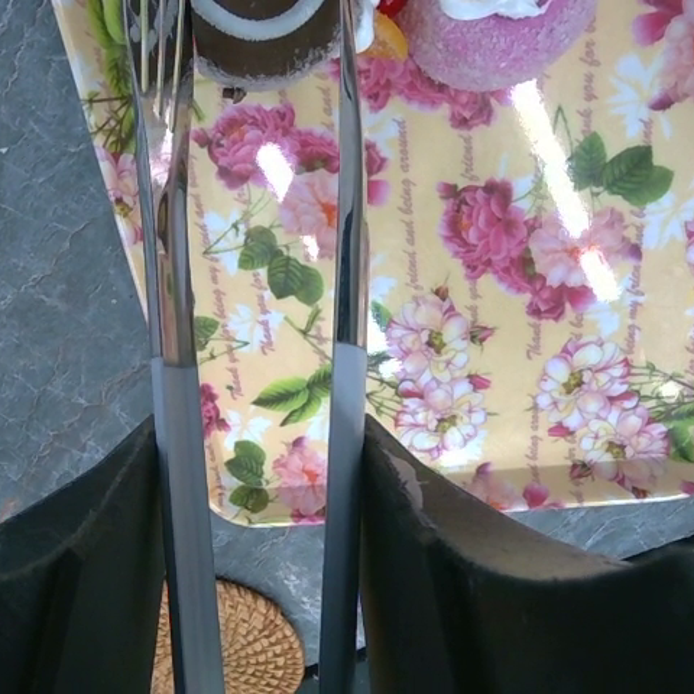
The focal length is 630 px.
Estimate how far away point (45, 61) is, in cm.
21.9
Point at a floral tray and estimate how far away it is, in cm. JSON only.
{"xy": [576, 191], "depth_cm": 21.0}
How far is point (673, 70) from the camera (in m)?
0.192
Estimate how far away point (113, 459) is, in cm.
11.3
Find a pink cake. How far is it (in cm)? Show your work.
Location: (486, 54)
Edges: (409, 45), (570, 45)
Size in pixels = 570 - 409 = 161 px
Physical size ≈ 4.4 cm
Distance from the camera = focal length · physical size / size in pixels = 630 · 4.4 / 161 = 17.2 cm
